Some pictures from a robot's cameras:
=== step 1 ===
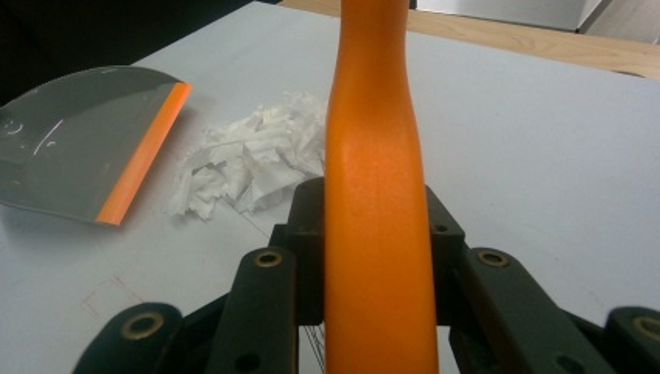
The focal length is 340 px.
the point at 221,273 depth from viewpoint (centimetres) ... 22.9
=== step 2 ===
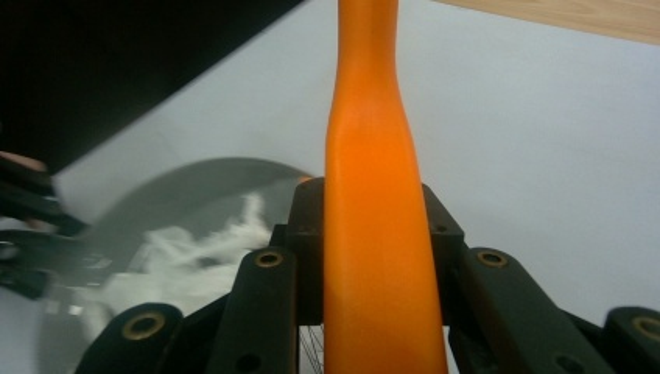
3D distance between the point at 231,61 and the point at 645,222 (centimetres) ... 37.8
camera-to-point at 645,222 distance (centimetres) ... 17.0
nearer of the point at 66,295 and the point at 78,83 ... point at 66,295
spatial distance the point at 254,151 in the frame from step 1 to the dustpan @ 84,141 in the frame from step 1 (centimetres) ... 20.5
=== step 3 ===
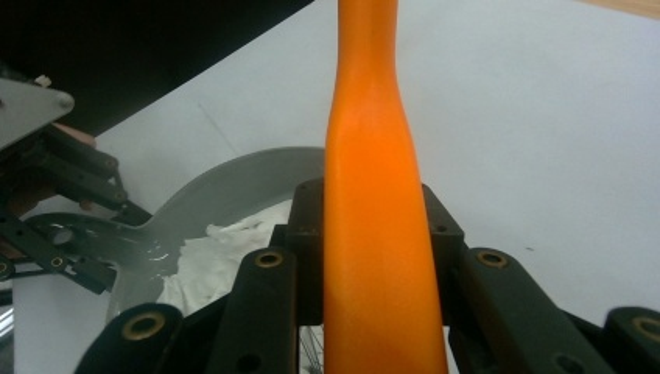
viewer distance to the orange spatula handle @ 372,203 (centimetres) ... 7.8
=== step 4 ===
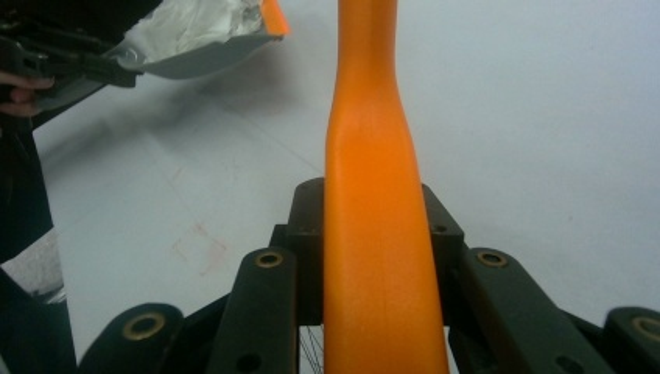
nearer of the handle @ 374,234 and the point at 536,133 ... handle @ 374,234
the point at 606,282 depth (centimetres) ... 16.0
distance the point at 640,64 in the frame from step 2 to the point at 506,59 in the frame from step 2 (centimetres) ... 8.0
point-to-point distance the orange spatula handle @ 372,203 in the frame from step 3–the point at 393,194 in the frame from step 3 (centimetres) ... 0.5
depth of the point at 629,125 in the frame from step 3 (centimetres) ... 20.2
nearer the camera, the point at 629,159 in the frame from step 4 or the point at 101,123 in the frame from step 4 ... point at 629,159 in the frame from step 4
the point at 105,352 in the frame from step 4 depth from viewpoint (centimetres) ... 5.1
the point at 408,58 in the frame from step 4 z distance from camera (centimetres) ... 30.7
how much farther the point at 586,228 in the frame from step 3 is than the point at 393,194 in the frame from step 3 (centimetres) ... 9.8
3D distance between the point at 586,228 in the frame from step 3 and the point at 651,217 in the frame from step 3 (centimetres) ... 3.0
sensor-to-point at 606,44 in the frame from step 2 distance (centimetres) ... 24.0
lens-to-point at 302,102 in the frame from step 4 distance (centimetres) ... 31.4
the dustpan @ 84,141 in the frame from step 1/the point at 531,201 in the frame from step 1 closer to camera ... point at 531,201 in the frame from step 1
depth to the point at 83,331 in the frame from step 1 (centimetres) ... 21.8
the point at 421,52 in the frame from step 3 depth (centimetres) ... 28.4
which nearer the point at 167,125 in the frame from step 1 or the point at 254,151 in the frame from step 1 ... point at 254,151 in the frame from step 1
